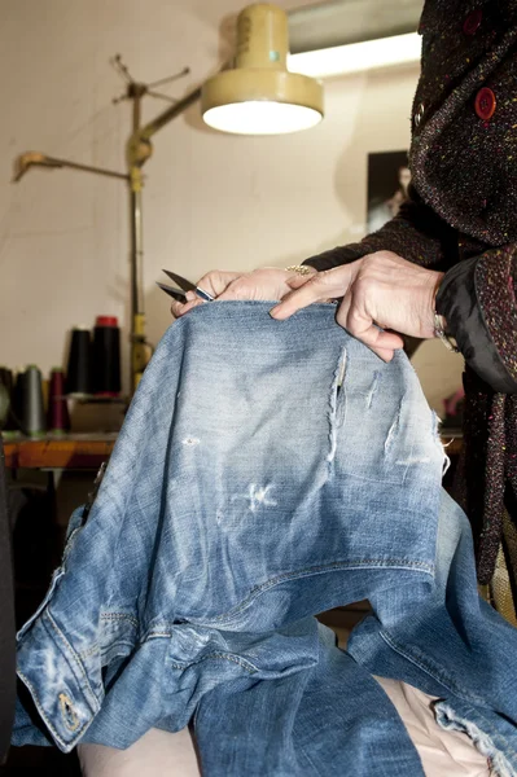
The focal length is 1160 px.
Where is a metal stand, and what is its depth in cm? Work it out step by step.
Location: (135, 189)
Opposite edges: (119, 55), (132, 391)
Apparent size = sqrt((132 - 119)^2 + (391 - 55)^2) = 336 px
Actual size: about 54.0 cm
Distance = focal length * actual size / apparent size = 1160 * 54.0 / 336 = 186.4 cm
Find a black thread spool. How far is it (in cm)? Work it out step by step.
Location: (106, 358)
Opposite edges: (106, 316), (106, 396)
Apparent size = 396 - 316 = 80 px
Actual size: about 13.1 cm
Distance = focal length * actual size / apparent size = 1160 * 13.1 / 80 = 189.9 cm
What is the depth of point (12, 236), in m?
2.133
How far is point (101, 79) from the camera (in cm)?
203.5
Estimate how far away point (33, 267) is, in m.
2.108
